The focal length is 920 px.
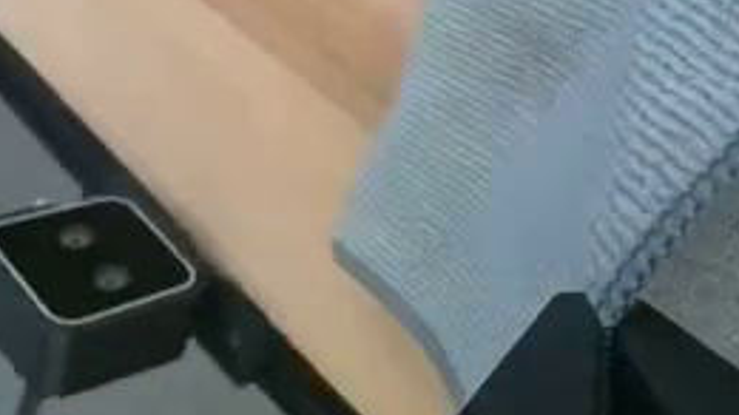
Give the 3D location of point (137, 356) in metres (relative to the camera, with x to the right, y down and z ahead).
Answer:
(-0.061, 0.040, 0.266)

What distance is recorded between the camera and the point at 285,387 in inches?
11.01

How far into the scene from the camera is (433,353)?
0.688 ft

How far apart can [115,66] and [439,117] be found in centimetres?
14.7

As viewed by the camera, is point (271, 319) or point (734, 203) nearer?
point (734, 203)

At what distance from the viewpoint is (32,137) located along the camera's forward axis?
35.2 centimetres

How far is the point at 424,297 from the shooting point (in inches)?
8.23

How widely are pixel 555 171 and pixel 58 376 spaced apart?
0.487ft

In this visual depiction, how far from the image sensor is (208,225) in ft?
0.965

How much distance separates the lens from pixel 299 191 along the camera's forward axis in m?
0.265

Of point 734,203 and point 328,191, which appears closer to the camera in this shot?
point 734,203

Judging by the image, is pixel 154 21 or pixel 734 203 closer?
pixel 734 203

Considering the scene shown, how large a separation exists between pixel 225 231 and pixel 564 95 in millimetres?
138

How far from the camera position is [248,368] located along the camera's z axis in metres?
0.290

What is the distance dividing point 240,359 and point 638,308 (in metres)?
0.208

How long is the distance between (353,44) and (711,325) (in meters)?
0.118

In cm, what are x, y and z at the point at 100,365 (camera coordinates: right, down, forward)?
(-6.8, 4.1, 25.8)

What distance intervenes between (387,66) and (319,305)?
72 mm

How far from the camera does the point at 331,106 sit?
0.252m

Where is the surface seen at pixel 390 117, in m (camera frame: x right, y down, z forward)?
(0.006, -0.021, 0.215)

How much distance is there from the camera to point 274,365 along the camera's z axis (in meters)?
0.282
